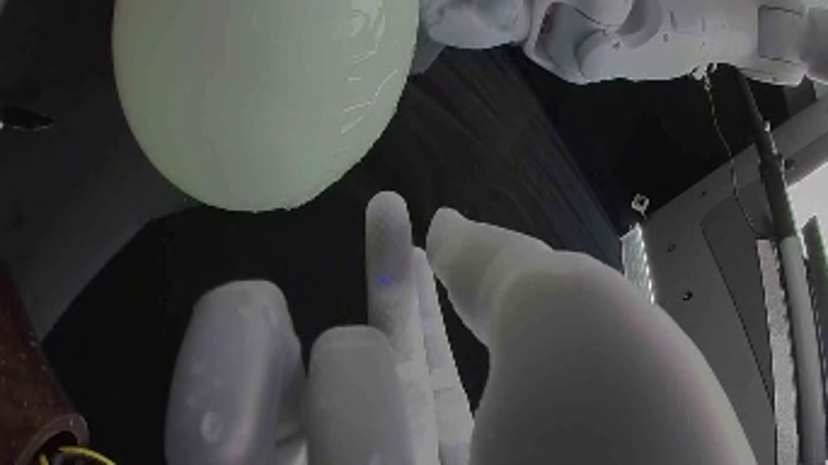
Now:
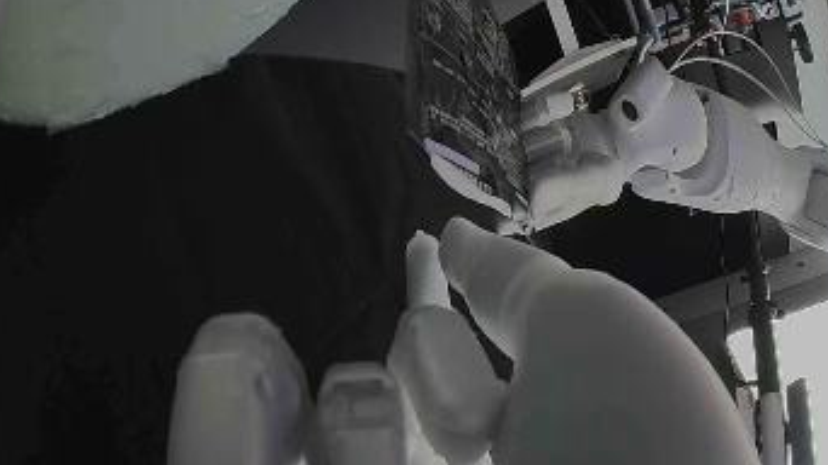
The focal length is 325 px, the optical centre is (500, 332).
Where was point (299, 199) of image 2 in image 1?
[349, 211]
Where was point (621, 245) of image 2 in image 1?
[646, 143]
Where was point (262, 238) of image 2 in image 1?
[330, 254]
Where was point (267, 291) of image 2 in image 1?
[345, 294]
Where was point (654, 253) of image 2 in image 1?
[681, 139]
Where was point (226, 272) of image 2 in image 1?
[309, 291]
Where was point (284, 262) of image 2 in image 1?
[352, 266]
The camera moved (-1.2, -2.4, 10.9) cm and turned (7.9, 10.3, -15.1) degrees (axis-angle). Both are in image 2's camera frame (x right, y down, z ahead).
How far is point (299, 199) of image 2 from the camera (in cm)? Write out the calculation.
Match in image 1: (349, 211)
Lens distortion: too large to triangulate
Estimated depth ≈ 60.7 cm
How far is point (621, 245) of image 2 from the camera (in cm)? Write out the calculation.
Match in image 1: (646, 143)
Lens distortion: too large to triangulate
Estimated depth ≈ 271.0 cm
